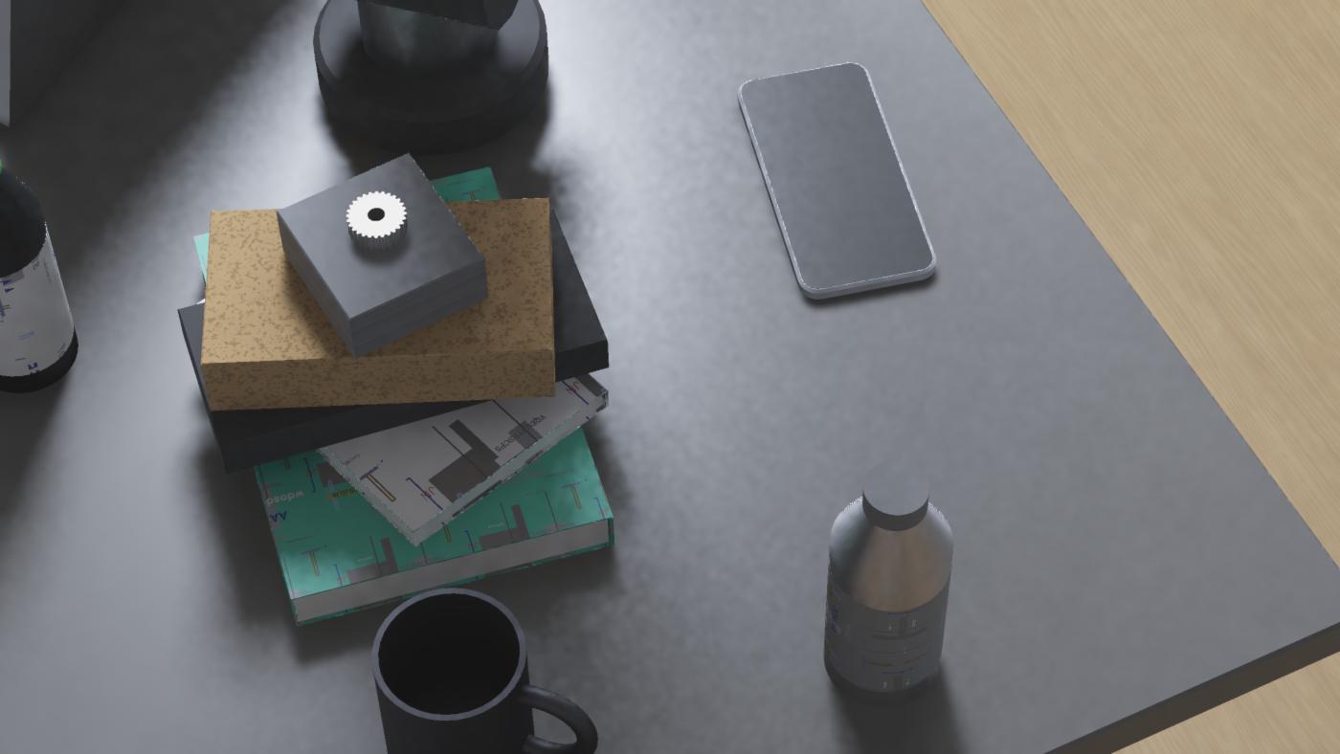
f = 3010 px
* **camera-to-box near (389,277) distance:** 145 cm.
* **point-to-point distance the box near (389,277)–the bottle near (887,589):** 29 cm.
* **the gear near (385,217) distance to camera:** 146 cm.
* **the bottle near (887,589) camera distance:** 138 cm.
* **measured depth of the surface at (946,557):** 139 cm.
* **distance from camera to the surface at (1038,121):** 287 cm.
* **the surface at (725,626) depth from viewpoint:** 149 cm.
* **the surface at (695,647) distance from lens:** 148 cm.
